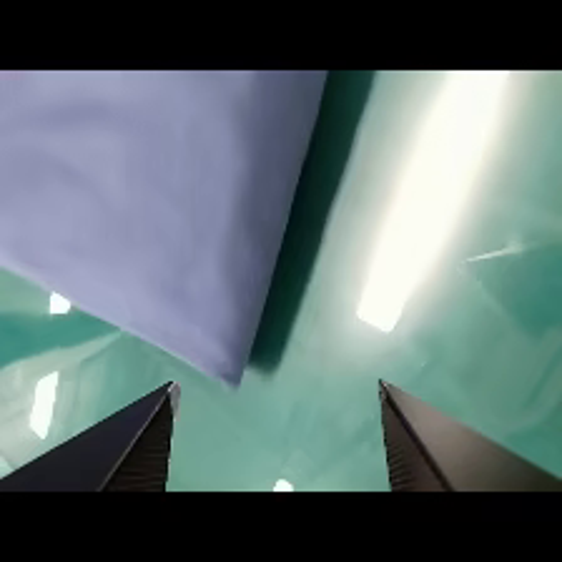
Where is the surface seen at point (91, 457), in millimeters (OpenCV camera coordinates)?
(-31, 30, 117)

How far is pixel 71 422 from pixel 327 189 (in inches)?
10.74

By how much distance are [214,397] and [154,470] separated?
16.7 cm

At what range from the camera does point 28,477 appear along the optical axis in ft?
0.358

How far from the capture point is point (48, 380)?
1.382ft

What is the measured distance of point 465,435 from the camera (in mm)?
125

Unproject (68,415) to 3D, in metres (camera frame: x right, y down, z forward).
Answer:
(-0.127, 0.075, 0.417)

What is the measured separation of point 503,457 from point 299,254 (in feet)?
0.515

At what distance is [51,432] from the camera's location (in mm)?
438

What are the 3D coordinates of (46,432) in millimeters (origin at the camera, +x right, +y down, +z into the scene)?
(-152, 93, 442)

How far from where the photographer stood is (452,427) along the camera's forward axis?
129 mm

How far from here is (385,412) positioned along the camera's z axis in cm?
15.4

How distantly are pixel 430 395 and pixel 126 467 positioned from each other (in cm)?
15.1

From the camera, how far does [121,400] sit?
374 mm

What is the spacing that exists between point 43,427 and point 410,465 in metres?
0.365

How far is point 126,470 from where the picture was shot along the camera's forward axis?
128 mm

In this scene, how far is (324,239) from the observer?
0.249 metres

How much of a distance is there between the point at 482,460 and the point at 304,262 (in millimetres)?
155
